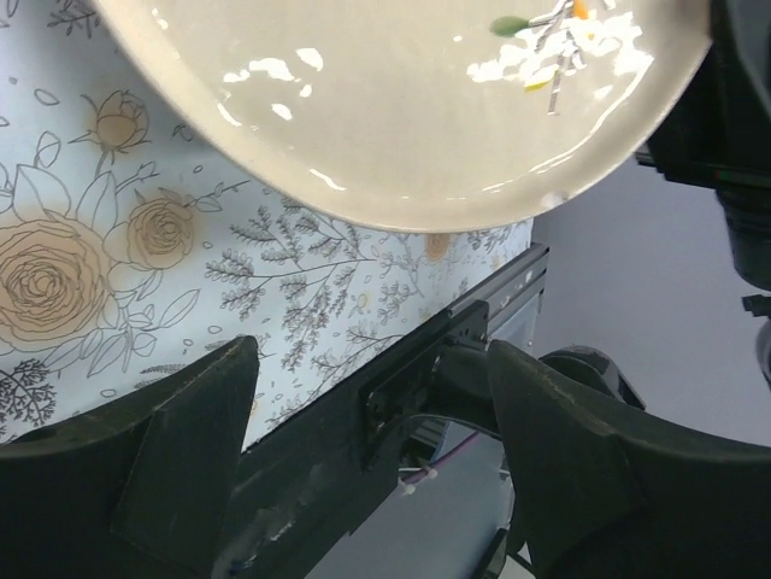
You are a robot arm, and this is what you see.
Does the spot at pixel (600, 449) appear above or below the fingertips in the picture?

In the picture, the spot at pixel (600, 449) is below the fingertips.

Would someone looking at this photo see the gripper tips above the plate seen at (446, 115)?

No.

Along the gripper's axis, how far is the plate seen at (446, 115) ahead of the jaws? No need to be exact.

That'd be 6 centimetres.

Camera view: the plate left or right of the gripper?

Going by the photo, right.

